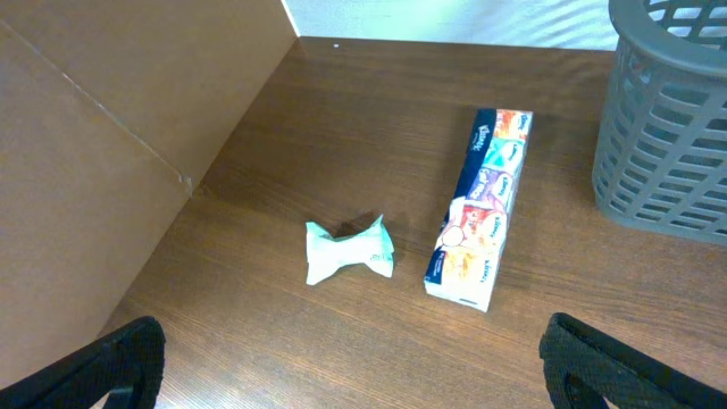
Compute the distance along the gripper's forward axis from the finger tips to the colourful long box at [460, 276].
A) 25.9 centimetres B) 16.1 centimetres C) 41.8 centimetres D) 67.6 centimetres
A)
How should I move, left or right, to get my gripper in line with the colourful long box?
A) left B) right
B)
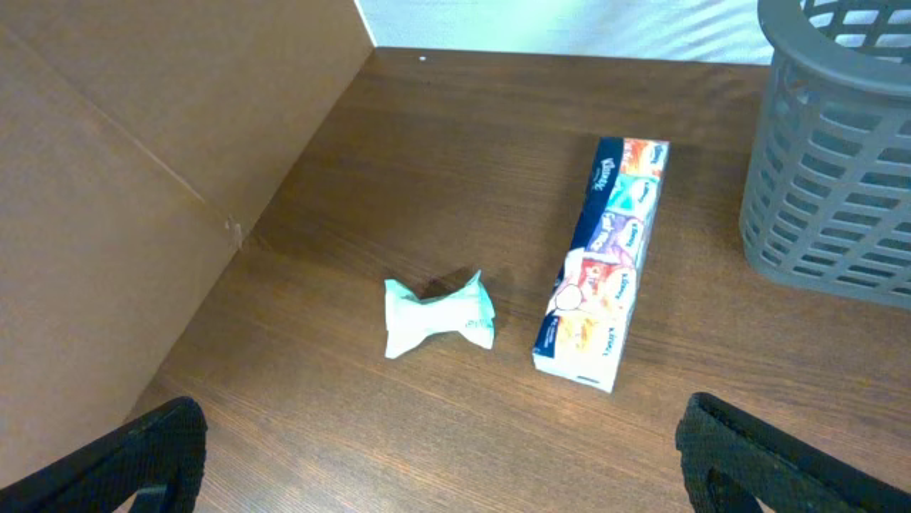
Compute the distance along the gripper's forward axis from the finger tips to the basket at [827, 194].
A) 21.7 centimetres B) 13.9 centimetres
A)
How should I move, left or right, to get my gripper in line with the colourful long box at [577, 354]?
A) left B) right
B)
